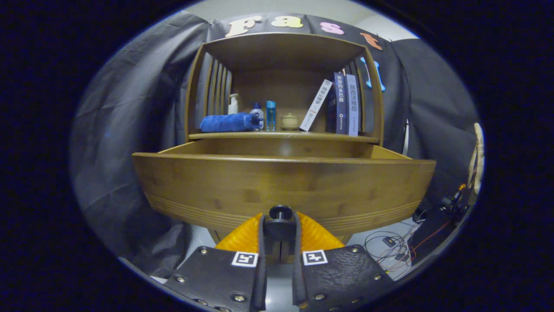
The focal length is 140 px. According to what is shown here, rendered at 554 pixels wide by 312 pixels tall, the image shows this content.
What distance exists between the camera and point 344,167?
0.133 metres

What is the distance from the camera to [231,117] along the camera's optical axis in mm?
366

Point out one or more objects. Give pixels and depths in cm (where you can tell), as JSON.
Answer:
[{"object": "rolled blue towel", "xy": [228, 122], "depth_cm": 36.2}, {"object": "small round knob", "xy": [280, 212]}, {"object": "little pot", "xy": [289, 121], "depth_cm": 54.6}, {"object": "wooden drawer", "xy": [283, 184], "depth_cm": 14.0}]

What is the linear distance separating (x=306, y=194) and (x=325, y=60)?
2.074 feet

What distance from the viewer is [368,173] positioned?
134mm

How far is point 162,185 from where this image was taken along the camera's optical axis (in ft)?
0.506

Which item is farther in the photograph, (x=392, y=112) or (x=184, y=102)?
(x=392, y=112)

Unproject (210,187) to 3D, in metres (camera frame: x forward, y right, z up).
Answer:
(0.147, -0.081, -0.034)

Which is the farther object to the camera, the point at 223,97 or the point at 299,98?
the point at 299,98

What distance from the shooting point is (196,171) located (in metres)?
0.143

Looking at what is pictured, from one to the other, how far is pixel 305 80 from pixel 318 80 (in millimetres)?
65

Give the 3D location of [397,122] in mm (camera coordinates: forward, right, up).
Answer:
(711, 829, 317)

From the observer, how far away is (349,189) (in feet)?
0.457

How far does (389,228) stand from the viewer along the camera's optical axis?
0.699 meters

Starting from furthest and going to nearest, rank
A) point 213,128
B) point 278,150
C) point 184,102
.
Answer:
1. point 184,102
2. point 278,150
3. point 213,128

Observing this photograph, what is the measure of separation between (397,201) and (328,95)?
21.28 inches

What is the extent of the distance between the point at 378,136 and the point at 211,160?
1.314 feet

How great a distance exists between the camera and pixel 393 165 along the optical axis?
0.426 feet
